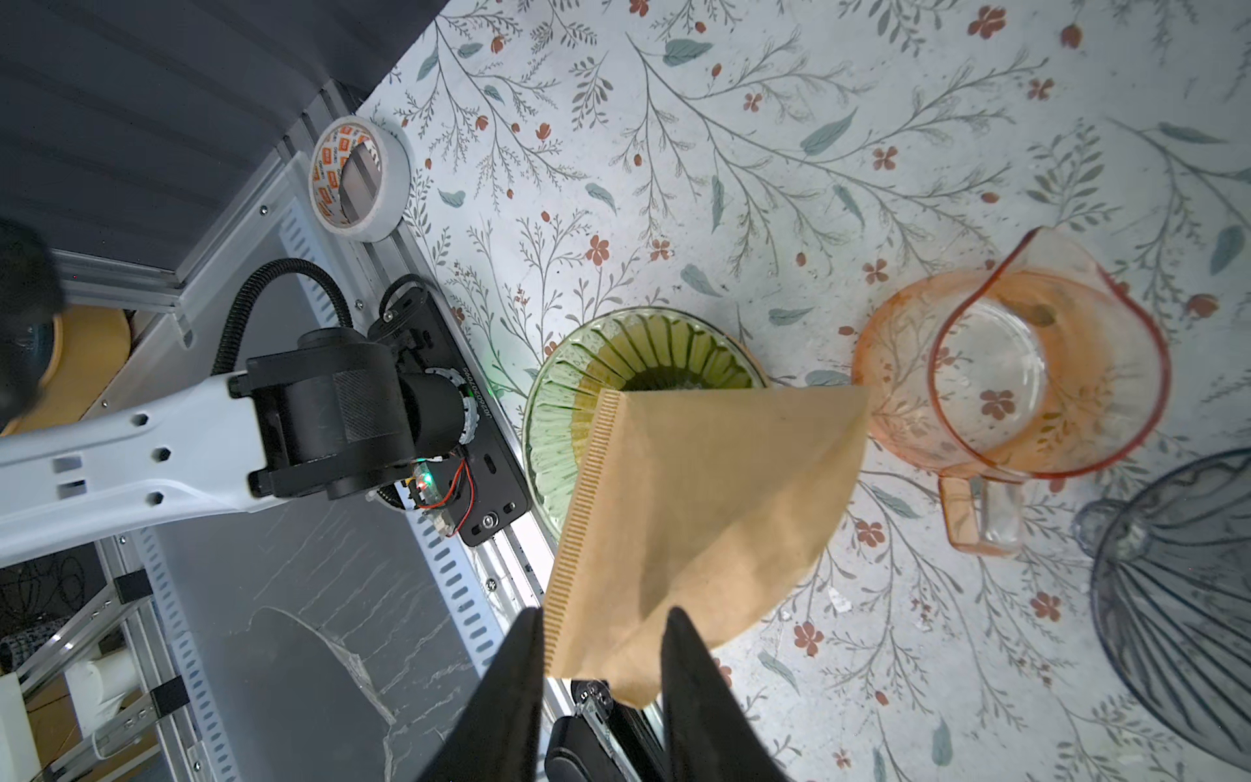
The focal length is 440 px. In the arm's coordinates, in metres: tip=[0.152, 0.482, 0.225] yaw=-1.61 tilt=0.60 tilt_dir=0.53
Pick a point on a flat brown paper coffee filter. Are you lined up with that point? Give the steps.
Flat brown paper coffee filter: at (704, 487)
Where the gripper would land if lowered vertically: (645, 563)
Offset right in the image ≈ 0.017 m
Offset up in the image ≈ 0.022 m
Image right, in the arm's axes = (cos(yaw), sin(yaw)) = (cos(-1.61), sin(-1.61)) = (-0.039, -0.999)
Image up, in the arm's axes = (-sin(yaw), cos(yaw)) = (0.999, -0.039)
Move = offset right · image right + offset up · image up = 0.017 · (-0.039, -0.999) + 0.022 · (0.999, -0.039) = (0.021, -0.018) m
Target = tip + move = (0.152, 0.482) + (0.021, -0.018) = (0.173, 0.464) m
Length of the move = √(0.021² + (-0.018)²) = 0.028 m
Lined up (within 0.02 m)? 0.028 ≥ 0.02, so no
